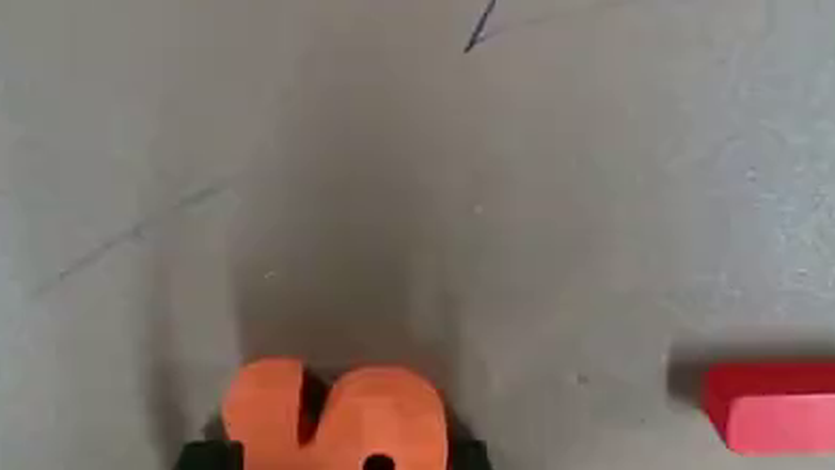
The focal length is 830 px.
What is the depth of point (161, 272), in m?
0.148
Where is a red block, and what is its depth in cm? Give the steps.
Pixel: (765, 406)
Edge pixels: (808, 362), (808, 453)
Apparent size = 453 - 362 = 91 px
Real size ~ 1.6 cm
Depth = focal length * real size / apparent size = 830 * 1.6 / 91 = 14.6 cm
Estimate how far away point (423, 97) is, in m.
0.140
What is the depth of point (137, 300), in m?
0.150
